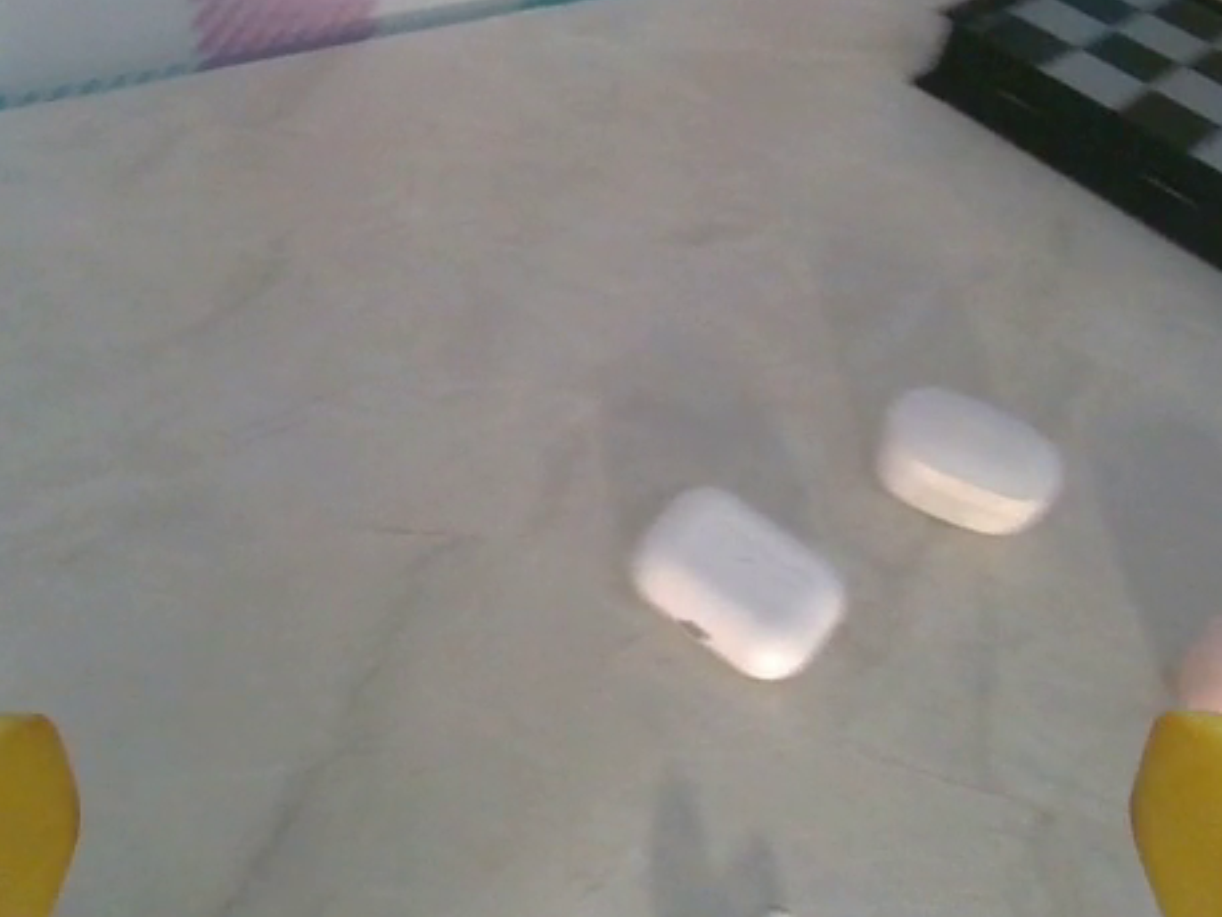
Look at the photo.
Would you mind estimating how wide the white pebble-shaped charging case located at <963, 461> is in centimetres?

4.1

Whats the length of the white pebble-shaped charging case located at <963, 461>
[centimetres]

5.7

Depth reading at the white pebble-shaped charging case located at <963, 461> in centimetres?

33.9

